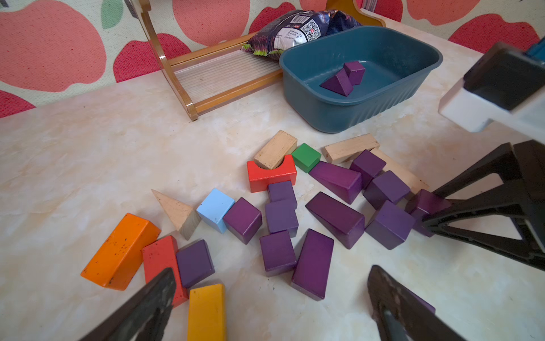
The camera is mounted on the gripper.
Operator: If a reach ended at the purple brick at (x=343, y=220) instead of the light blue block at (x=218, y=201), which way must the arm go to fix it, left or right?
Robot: left
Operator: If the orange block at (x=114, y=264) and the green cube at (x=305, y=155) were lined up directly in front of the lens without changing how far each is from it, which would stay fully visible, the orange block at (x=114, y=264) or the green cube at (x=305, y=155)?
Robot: the orange block
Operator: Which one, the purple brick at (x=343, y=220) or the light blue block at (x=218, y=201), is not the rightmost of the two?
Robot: the light blue block
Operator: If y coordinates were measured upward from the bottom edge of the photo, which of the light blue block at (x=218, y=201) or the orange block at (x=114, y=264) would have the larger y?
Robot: the light blue block
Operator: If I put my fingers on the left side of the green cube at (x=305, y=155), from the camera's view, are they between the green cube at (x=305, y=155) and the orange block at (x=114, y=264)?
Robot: yes
